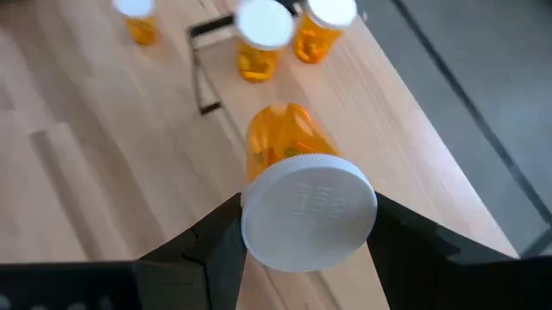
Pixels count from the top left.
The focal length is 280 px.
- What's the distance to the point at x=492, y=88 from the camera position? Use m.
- 1.735 m
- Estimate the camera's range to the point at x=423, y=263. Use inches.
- 2.6 in
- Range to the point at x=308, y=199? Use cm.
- 8.6 cm
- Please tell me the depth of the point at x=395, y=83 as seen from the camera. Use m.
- 0.313 m
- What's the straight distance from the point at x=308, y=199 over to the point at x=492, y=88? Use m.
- 2.142 m
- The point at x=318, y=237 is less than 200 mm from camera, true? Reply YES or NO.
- YES
